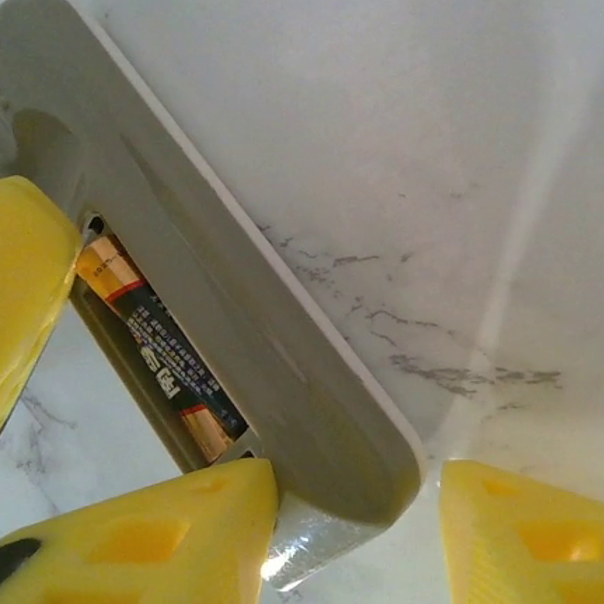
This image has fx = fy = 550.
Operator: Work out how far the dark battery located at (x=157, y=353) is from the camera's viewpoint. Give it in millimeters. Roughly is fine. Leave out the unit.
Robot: 102
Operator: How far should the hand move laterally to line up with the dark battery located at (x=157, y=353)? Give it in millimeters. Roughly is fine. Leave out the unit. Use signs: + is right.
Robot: -37
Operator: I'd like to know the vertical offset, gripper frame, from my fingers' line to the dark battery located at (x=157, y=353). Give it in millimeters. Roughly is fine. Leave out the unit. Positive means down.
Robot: -15
